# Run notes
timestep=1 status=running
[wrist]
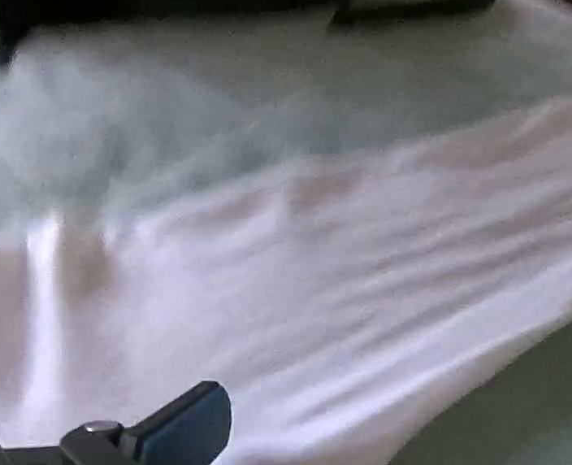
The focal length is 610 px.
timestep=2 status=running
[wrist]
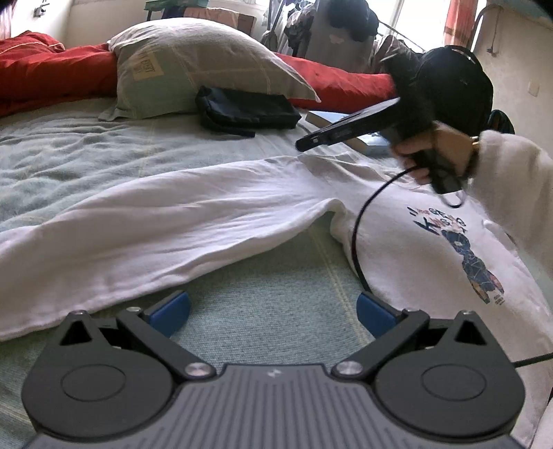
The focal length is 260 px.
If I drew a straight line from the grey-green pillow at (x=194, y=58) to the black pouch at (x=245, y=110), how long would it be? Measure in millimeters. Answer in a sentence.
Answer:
That's roughly 163 mm.
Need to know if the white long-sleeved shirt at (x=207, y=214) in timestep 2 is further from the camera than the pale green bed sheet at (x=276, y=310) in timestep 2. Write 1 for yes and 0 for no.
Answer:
1
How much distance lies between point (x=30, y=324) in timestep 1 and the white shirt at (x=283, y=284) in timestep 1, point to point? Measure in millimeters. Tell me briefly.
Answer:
92 mm or so.
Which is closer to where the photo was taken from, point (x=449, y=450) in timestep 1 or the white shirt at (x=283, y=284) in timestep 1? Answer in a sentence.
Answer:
Pretty sure it's point (x=449, y=450) in timestep 1.
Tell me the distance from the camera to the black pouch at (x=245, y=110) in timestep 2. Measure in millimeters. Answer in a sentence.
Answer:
That's 412 mm.
